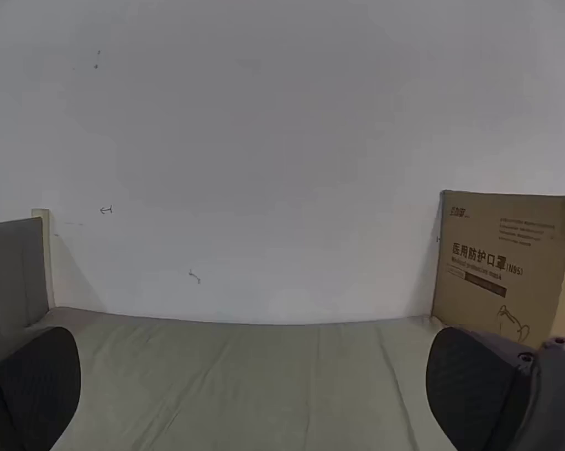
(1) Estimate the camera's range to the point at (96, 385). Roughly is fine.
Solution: Approximately 62 centimeters.
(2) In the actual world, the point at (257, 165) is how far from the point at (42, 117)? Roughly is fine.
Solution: Approximately 88 centimeters.
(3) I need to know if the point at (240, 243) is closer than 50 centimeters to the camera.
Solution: No.
